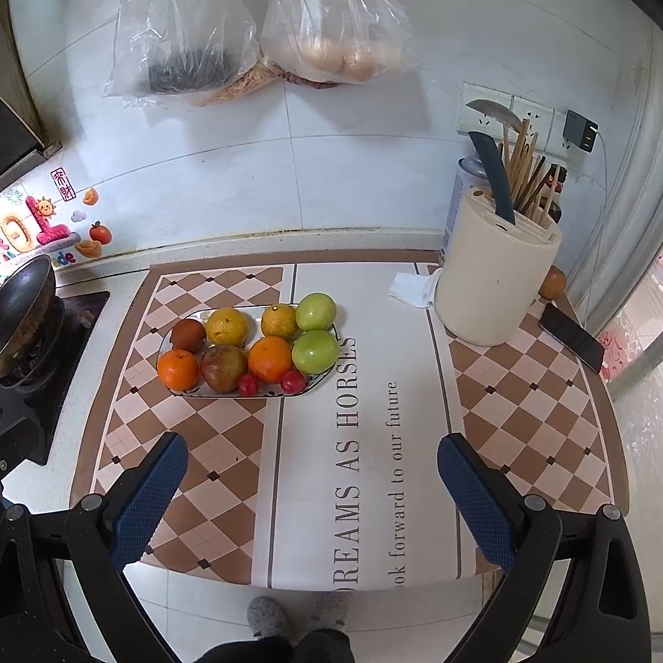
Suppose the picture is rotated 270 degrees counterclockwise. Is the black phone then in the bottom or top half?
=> Bottom
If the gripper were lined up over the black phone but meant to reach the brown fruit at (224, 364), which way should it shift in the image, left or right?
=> Left
